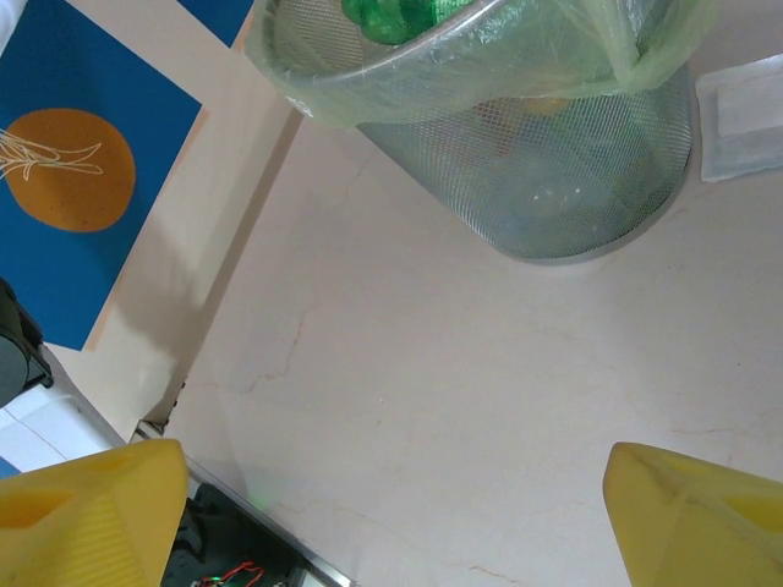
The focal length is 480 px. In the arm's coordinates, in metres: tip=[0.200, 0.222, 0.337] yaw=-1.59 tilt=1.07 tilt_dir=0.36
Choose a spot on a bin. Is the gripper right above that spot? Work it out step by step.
Bin: at (537, 135)
Going straight down, the gripper lands at: (652, 522)
Offset right in the image ≈ 0.009 m (measured in the arm's xy plane; from this camera angle, the point appears left of the landing spot)
Offset up in the image ≈ 0.201 m
Image right, in the arm's axes = (cos(yaw), sin(yaw)) = (cos(-1.59), sin(-1.59)) = (-0.019, -1.000)
Image up, in the arm's axes = (-sin(yaw), cos(yaw)) = (1.000, -0.019)
Move = offset right × image right + offset up × image up = 0.009 × (-0.019, -1.000) + 0.201 × (1.000, -0.019) = (0.201, -0.013) m
Target = tip + move = (0.200, 0.222) + (0.201, -0.013) = (0.401, 0.209) m
Distance to move = √(0.201² + (-0.013)²) = 0.201 m
Lined up (within 0.02 m)? 0.201 ≥ 0.02, so no
